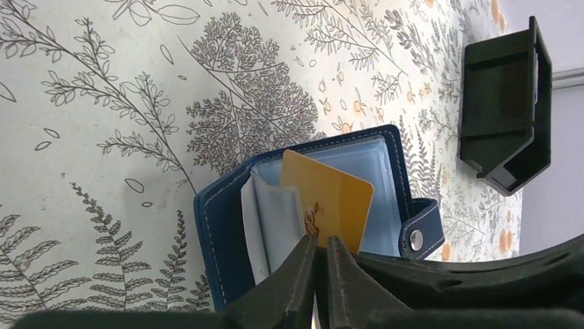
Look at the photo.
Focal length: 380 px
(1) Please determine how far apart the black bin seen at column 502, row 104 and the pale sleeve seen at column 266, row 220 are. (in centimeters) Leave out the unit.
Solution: 35.4
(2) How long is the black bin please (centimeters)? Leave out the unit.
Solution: 19.1
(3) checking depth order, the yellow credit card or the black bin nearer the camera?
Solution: yellow credit card
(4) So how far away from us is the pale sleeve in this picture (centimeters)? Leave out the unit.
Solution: 17.2
